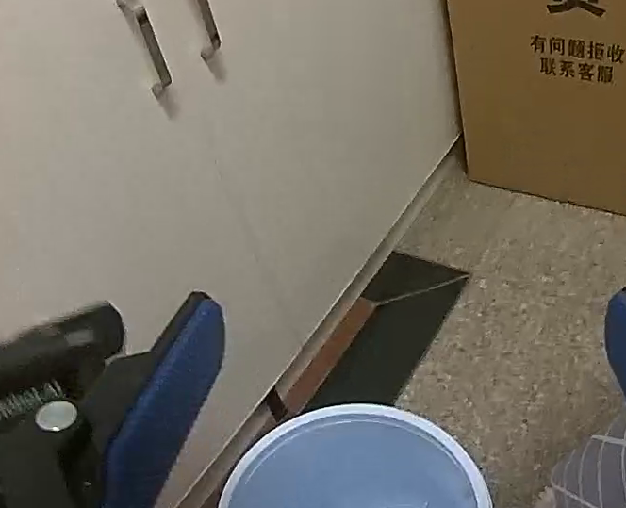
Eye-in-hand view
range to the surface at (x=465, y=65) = 36.3 in
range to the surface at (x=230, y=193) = 25.5 in
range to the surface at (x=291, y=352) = 32.8 in
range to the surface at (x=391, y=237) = 39.6 in
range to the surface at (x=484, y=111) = 38.2 in
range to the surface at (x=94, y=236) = 20.4 in
